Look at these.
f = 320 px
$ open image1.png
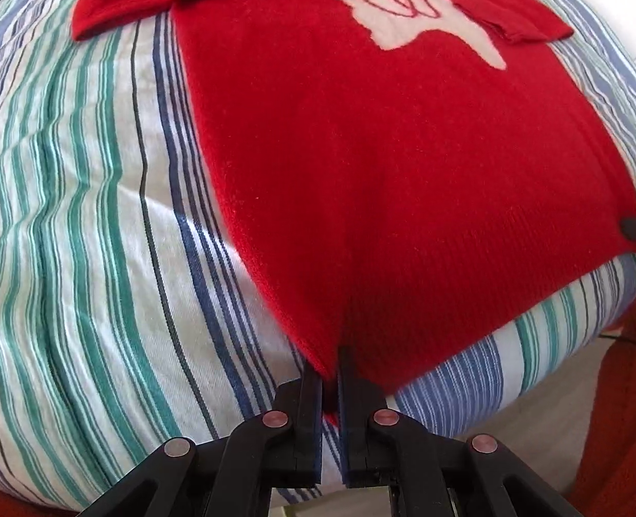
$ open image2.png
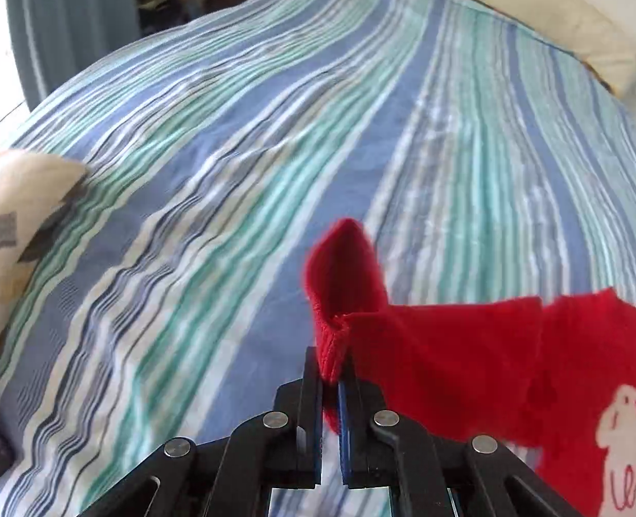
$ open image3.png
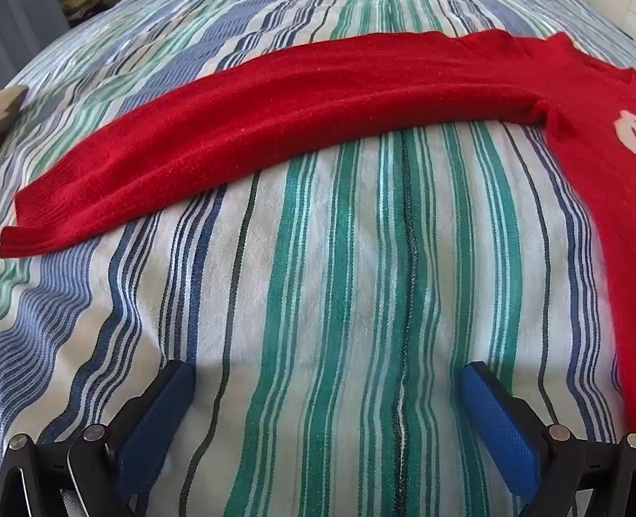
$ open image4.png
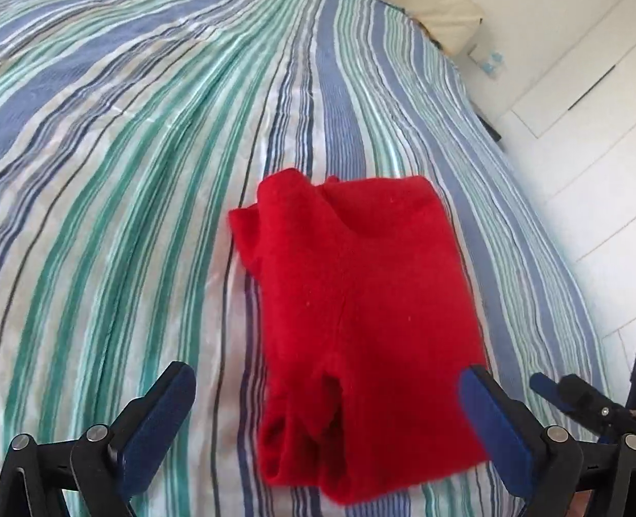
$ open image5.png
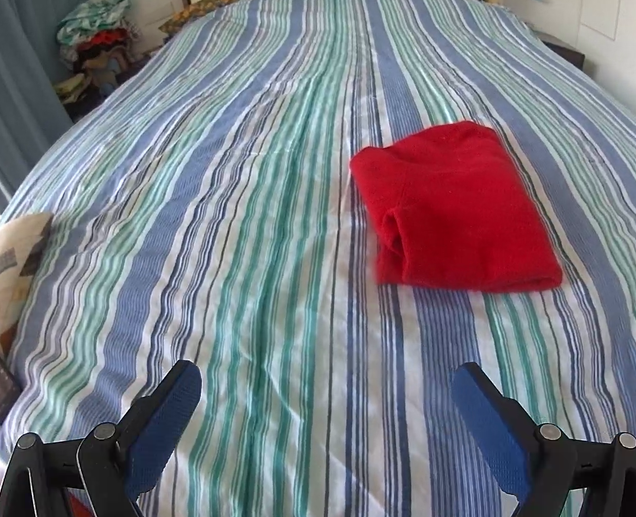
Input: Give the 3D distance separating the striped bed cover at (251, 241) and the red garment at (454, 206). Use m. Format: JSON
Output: {"value_m": 0.206}
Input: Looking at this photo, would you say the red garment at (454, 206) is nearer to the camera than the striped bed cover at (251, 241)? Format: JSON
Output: {"value": true}
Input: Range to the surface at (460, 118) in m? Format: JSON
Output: {"value_m": 0.434}
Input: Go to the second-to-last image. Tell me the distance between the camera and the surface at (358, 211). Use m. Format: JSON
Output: {"value_m": 0.240}
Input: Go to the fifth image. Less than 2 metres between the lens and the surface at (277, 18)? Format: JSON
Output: {"value": true}
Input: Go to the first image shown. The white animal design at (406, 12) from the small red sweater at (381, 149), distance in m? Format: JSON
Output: {"value_m": 0.145}
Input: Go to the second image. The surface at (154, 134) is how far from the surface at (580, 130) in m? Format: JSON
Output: {"value_m": 1.071}
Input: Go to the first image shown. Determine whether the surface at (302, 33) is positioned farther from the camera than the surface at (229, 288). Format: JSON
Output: {"value": true}
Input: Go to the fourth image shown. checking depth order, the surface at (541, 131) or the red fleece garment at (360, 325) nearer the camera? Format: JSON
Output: {"value": "red fleece garment at (360, 325)"}
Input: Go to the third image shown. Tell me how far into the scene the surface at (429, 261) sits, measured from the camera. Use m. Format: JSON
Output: {"value_m": 0.105}
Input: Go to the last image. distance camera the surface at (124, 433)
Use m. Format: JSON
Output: {"value_m": 0.062}
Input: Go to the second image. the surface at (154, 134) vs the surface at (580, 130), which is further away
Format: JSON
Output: {"value": "surface at (580, 130)"}
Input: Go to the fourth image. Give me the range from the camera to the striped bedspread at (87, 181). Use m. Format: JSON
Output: {"value_m": 0.156}
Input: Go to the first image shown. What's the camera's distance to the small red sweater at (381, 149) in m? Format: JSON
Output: {"value_m": 0.140}
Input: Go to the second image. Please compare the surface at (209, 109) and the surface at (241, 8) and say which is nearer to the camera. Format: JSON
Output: {"value": "surface at (209, 109)"}
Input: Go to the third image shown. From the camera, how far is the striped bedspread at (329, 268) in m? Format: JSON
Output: {"value_m": 0.106}
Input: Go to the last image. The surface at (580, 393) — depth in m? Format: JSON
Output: {"value_m": 0.184}
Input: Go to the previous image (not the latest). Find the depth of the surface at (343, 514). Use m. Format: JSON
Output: {"value_m": 0.132}
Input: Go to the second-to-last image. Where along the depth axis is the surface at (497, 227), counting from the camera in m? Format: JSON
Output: {"value_m": 0.449}
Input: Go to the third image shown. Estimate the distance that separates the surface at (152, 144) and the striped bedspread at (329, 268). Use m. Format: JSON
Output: {"value_m": 0.111}
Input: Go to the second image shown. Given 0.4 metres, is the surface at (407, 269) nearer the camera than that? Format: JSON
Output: {"value": true}
